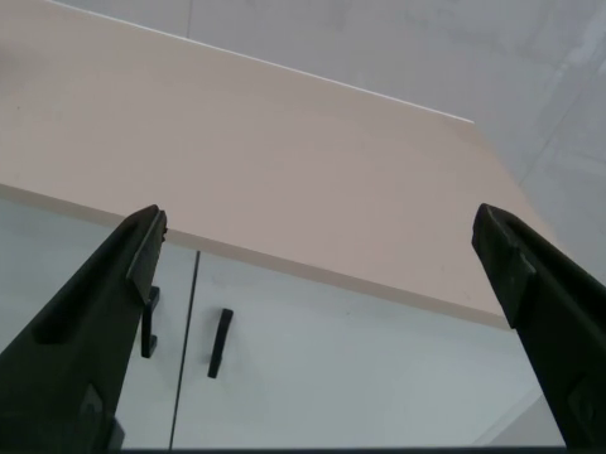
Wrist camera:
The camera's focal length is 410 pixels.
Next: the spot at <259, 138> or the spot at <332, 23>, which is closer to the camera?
the spot at <259, 138>
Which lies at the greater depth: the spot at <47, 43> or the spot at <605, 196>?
the spot at <605, 196>
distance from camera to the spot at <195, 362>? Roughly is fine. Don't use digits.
twenty-two inches
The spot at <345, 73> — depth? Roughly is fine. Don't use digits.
thirty-three inches
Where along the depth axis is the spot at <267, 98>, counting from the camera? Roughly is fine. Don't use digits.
twenty-two inches
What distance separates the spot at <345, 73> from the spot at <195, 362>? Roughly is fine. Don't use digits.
twenty-four inches
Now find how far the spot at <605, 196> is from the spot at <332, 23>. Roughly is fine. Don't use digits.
thirty-one inches
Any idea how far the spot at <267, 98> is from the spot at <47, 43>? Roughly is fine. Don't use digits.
twelve inches
